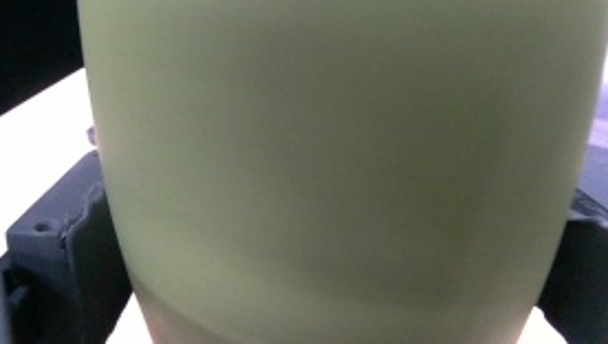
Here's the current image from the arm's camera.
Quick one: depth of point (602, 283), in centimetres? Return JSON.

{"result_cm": 7.4}

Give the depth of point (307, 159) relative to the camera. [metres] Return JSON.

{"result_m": 0.050}

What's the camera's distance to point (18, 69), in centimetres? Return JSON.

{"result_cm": 118.2}

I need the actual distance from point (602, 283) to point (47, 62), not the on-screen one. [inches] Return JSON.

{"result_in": 57.0}

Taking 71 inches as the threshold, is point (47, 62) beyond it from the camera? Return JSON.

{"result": false}

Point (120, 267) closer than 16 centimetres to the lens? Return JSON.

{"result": true}

